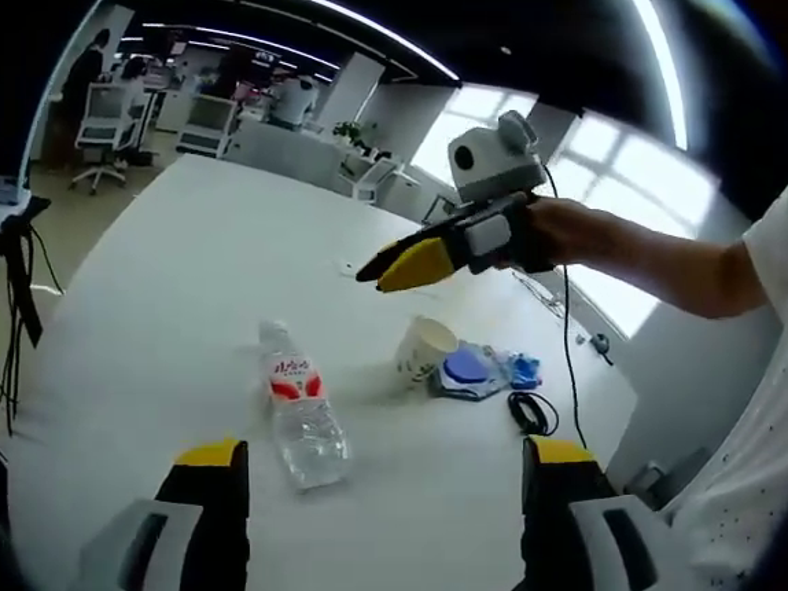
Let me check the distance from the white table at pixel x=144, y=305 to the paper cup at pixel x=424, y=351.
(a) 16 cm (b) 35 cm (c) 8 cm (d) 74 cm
b
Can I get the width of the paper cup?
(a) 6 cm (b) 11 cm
a
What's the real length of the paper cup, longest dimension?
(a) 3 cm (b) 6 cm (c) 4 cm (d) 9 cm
d
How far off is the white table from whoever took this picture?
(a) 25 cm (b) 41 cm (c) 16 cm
a
